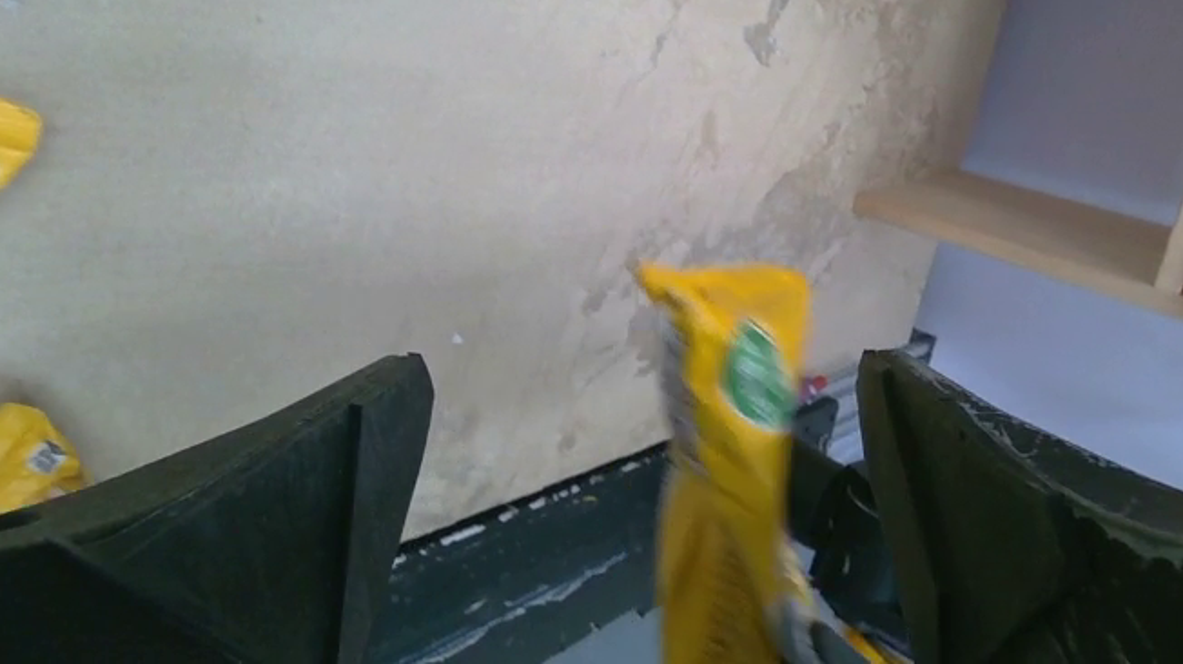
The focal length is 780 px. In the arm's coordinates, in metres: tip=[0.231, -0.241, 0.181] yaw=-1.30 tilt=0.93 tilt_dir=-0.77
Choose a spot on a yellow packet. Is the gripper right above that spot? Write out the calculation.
Yellow packet: at (9, 468)
Where the gripper would land: (645, 367)
Offset right in the picture ≈ -0.083 m
Offset up in the picture ≈ -0.060 m
Picture right, in the arm's axes = (cos(yaw), sin(yaw)) = (cos(-1.30), sin(-1.30)) = (0.267, -0.964)
Picture up, in the arm's axes = (-sin(yaw), cos(yaw)) = (0.964, 0.267)
Move = offset right · picture right + offset up · picture up = -0.083 · (0.267, -0.964) + (-0.060) · (0.964, 0.267) = (-0.080, 0.064) m
New position = tip + move = (0.231, -0.241) + (-0.080, 0.064) = (0.151, -0.177) m
Length of the move = √((-0.080)² + 0.064²) = 0.102 m
Lined up (within 0.02 m)? 0.102 ≥ 0.02, so no
